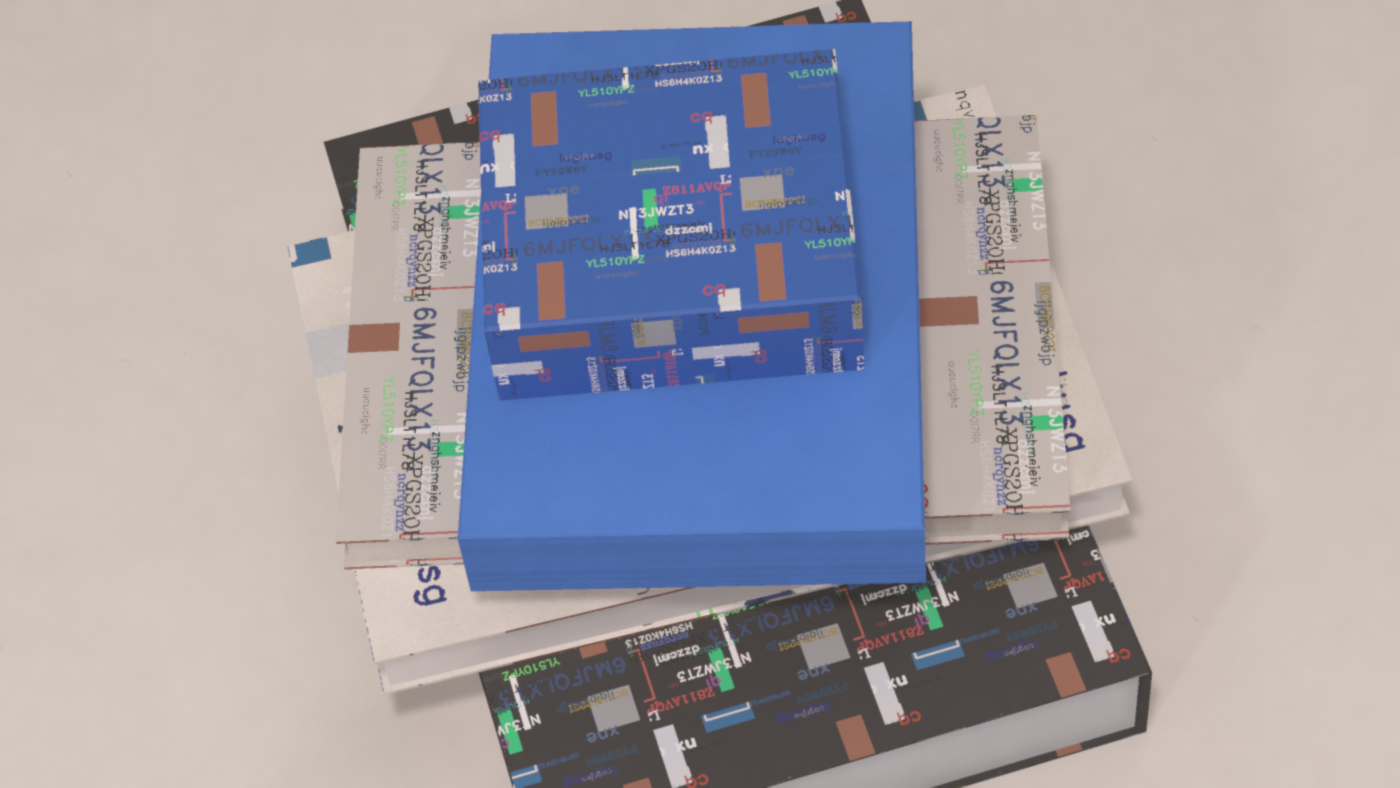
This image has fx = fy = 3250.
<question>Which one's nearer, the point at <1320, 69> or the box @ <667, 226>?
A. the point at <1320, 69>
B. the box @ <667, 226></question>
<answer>B.</answer>
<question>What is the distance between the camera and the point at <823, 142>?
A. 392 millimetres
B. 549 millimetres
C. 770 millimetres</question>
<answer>C.</answer>
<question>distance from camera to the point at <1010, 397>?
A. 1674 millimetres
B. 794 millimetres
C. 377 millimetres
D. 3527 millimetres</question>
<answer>B.</answer>
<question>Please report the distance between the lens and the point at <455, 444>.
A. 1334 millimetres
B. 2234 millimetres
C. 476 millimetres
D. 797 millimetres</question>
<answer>D.</answer>
